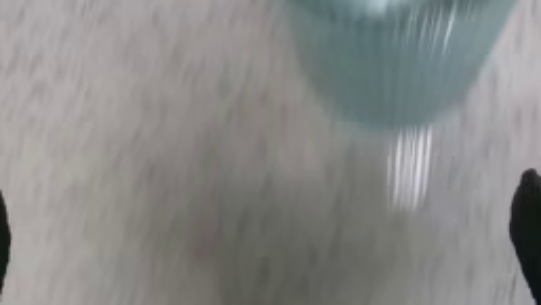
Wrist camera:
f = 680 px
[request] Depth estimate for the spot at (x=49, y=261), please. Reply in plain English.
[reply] It's roughly 29.1cm from the lens.
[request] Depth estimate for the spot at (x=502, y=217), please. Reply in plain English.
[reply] It's roughly 26.8cm from the lens.
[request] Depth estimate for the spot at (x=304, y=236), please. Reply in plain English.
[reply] It's roughly 27.8cm from the lens.
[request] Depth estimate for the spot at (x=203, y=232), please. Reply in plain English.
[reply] It's roughly 28.5cm from the lens.
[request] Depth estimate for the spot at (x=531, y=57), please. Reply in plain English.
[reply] It's roughly 28.8cm from the lens.
